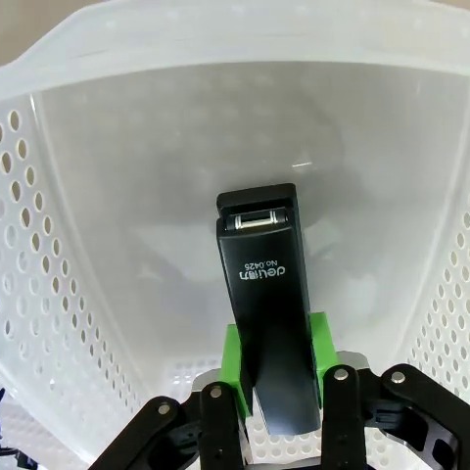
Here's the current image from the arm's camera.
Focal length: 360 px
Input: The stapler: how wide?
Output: about 2.7 centimeters
